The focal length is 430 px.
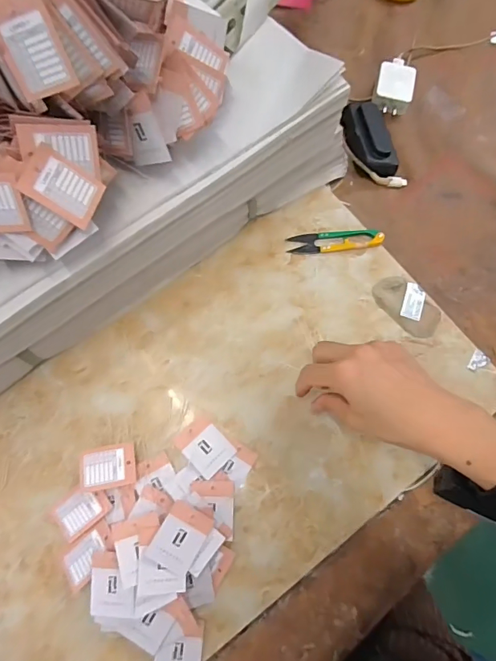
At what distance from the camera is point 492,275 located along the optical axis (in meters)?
0.465

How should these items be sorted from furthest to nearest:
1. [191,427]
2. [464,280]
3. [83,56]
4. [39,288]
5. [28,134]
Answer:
[464,280], [191,427], [39,288], [28,134], [83,56]

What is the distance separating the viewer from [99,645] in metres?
0.361

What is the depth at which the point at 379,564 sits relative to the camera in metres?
0.385

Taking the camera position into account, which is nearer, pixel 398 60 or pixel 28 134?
pixel 28 134

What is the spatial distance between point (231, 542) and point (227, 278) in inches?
10.14

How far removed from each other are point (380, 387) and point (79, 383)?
0.941ft

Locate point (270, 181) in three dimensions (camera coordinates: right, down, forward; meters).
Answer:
(0.023, -0.152, 0.437)

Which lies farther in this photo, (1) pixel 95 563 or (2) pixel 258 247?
(2) pixel 258 247

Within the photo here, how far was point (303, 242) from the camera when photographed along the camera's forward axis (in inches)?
18.55

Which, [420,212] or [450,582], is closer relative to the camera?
[420,212]

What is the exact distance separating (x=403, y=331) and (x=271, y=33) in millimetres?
319

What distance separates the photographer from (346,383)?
33.1 cm

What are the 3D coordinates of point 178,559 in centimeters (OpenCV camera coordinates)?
(-5.8, 19.1, 35.7)

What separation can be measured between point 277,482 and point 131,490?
13.5 cm

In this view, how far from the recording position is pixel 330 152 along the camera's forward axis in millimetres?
459

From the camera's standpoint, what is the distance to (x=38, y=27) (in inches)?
9.75

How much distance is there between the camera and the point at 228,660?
1.199 ft

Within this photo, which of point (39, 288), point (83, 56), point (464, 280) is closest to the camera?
point (83, 56)

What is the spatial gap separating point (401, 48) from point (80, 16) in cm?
49.5

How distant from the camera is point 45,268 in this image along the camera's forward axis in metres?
0.346

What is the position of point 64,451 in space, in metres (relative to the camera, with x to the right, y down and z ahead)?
(-0.175, 0.115, 0.408)

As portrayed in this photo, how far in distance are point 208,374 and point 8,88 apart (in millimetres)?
279
